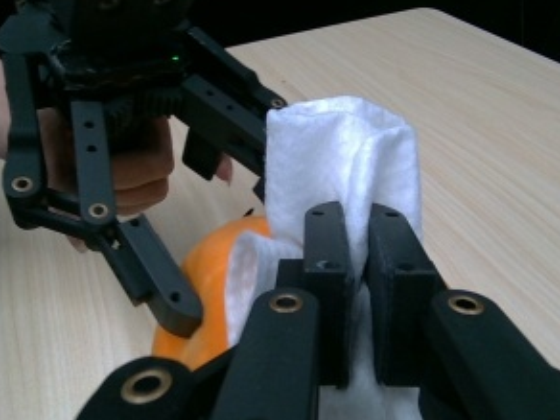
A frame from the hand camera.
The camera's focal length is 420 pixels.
What's the camera's distance to point (210, 75)? Roughly 7.3 inches.
How far would I have to move to get from point (242, 181) to point (20, 70) in a straight line? Roughly 8.1 inches.
Please tell me the depth of point (309, 196) as seen from the camera. Roughly 4.4 inches.
Point (210, 75) and point (365, 292): distance? Roughly 5.2 inches.
Can you see whether point (242, 181) or point (365, 292) is farther from the camera? Point (242, 181).
